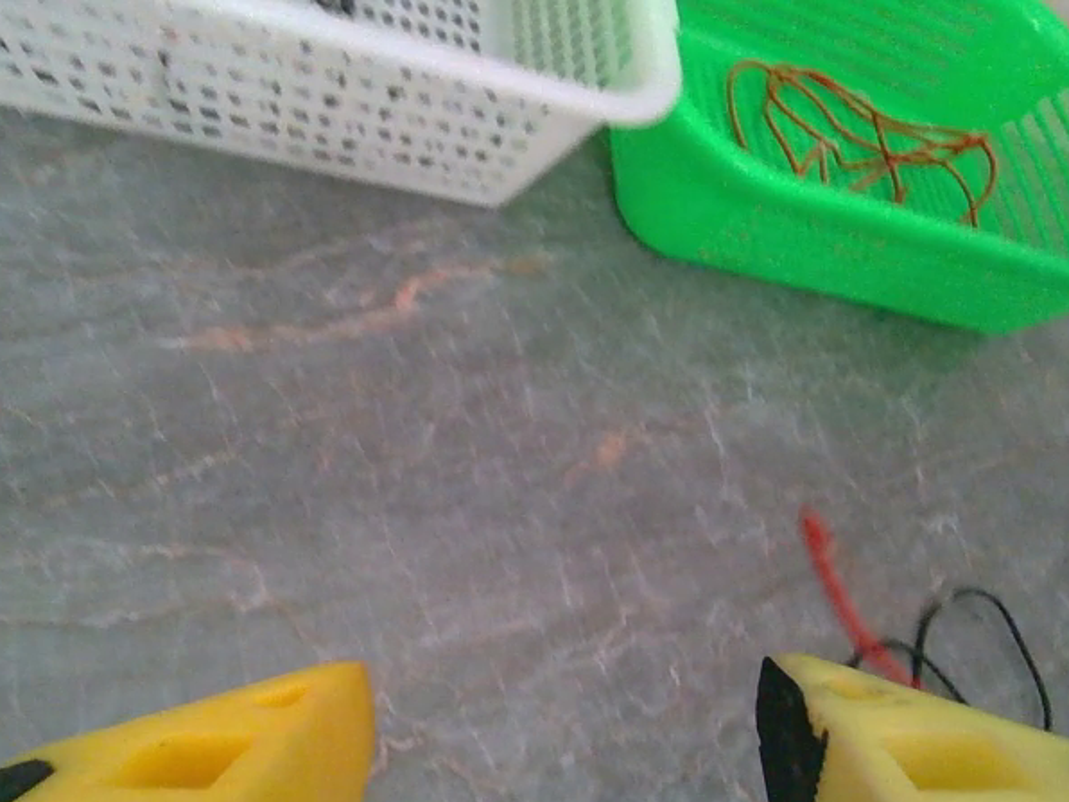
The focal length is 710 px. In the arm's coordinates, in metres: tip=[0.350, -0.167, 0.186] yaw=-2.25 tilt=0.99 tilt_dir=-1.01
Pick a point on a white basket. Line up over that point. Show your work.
White basket: pixel (456, 99)
Where the gripper would land: (346, 747)
Gap right in the image ≈ -0.002 m
Gap up in the image ≈ 0.208 m
Image right, in the arm's axes = (cos(yaw), sin(yaw)) = (cos(-2.25), sin(-2.25)) = (-0.628, -0.778)
Image up, in the arm's axes = (-sin(yaw), cos(yaw)) = (0.778, -0.628)
Move = gap right * image right + gap up * image up = -0.002 * (-0.628, -0.778) + 0.208 * (0.778, -0.628) = (0.163, -0.129) m
New position = tip + move = (0.350, -0.167) + (0.163, -0.129) = (0.513, -0.296) m
Distance to move = sqrt(0.163^2 + (-0.129)^2) = 0.208 m
Lined up before the move (within 0.02 m)? 0.208 >= 0.02, so no
